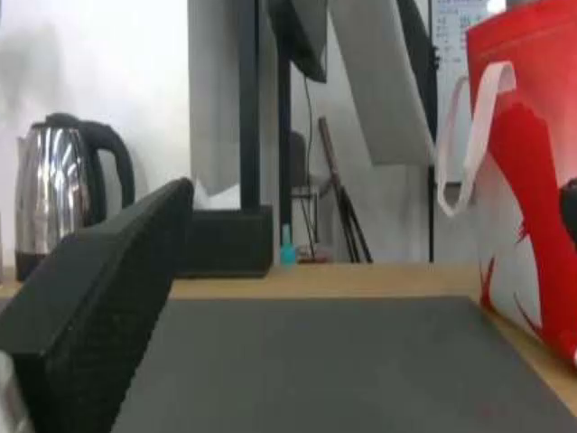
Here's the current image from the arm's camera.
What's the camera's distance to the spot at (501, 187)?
Estimated at 467mm.
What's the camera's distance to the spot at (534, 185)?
Estimated at 420mm.
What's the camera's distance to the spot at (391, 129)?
Estimated at 2037mm.
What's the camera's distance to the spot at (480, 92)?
Estimated at 435mm.
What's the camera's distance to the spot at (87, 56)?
Estimated at 967mm.
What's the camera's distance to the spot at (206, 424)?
Estimated at 385mm.
